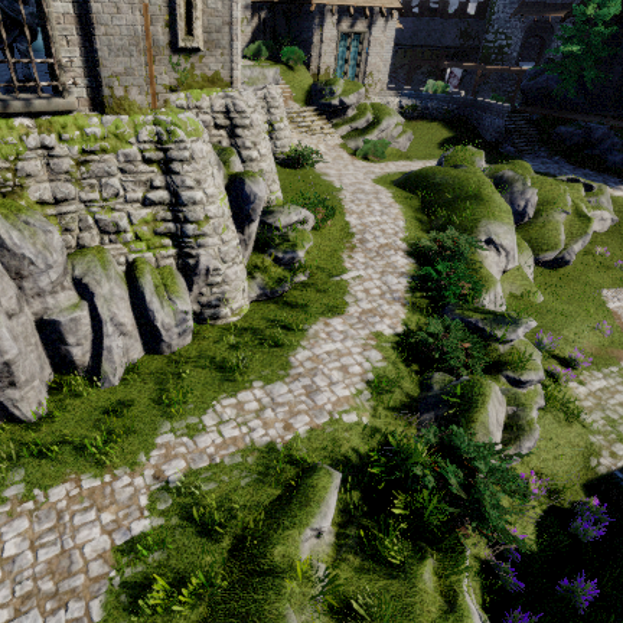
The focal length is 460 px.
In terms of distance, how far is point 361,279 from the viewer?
14956 millimetres

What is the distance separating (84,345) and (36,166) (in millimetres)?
3944

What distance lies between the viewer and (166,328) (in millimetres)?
10675

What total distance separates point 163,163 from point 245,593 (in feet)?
29.2

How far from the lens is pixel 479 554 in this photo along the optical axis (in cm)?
953

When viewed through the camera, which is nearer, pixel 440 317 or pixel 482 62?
pixel 440 317

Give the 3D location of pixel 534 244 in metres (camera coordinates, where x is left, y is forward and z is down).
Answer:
(-9.70, 21.68, -2.93)

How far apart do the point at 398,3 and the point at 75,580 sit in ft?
119

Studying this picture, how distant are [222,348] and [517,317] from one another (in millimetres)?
8111

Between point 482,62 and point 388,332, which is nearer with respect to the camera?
point 388,332

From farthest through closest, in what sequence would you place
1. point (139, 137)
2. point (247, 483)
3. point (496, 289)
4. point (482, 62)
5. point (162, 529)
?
point (482, 62), point (496, 289), point (139, 137), point (247, 483), point (162, 529)

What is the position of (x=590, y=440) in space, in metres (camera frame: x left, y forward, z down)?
(-7.27, 12.98, 3.43)

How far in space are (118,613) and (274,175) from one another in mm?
12788

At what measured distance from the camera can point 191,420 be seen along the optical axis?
31.1 ft

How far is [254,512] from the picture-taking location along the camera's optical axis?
7.86 meters

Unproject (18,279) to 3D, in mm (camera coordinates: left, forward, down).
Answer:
(5994, 8825, -658)

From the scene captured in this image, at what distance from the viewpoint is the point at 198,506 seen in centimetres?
782

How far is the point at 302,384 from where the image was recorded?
10750 mm

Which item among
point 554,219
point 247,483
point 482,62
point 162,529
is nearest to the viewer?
point 162,529

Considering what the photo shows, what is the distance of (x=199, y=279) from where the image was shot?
11601 millimetres

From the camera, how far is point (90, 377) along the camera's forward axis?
33.0 ft

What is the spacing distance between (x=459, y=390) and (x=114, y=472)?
7.30m

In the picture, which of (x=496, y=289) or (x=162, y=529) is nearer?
(x=162, y=529)
